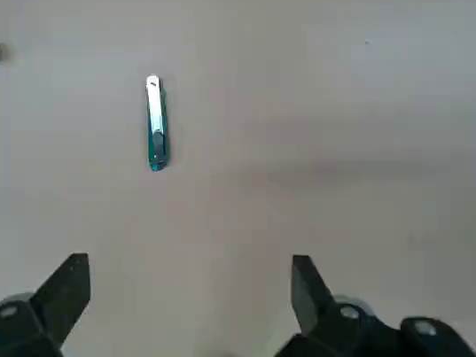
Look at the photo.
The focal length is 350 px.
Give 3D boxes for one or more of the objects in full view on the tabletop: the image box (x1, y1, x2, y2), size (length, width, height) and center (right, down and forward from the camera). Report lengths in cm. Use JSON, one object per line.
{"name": "green utility knife", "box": [146, 75, 169, 171], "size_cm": [16.8, 3.7, 1.7], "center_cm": [-14.5, -9.9, 61.3]}

